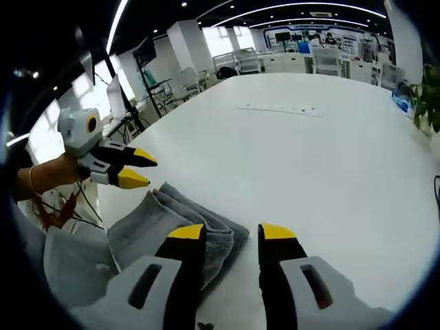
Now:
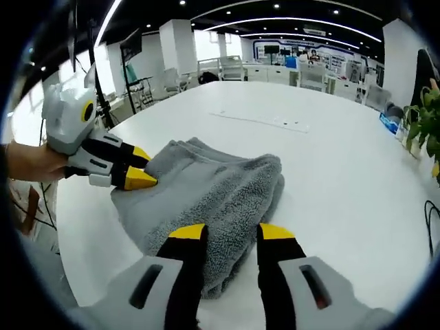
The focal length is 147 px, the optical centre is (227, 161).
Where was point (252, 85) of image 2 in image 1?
[270, 77]
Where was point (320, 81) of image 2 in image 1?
[335, 64]
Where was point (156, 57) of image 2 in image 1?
[170, 59]
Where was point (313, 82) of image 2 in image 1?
[329, 66]
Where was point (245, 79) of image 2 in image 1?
[262, 69]
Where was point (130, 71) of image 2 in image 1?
[148, 76]
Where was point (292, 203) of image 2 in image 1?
[309, 175]
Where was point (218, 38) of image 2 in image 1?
[228, 32]
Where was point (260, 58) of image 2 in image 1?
[273, 46]
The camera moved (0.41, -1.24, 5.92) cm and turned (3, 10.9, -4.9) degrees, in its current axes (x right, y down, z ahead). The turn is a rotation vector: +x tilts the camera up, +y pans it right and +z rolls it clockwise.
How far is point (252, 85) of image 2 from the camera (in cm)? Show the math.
In image 1: (270, 77)
Lens distortion: too large to triangulate
Depth ~ 76.8 cm
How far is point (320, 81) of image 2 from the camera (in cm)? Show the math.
In image 1: (335, 64)
Lens distortion: too large to triangulate
Depth ~ 182.3 cm
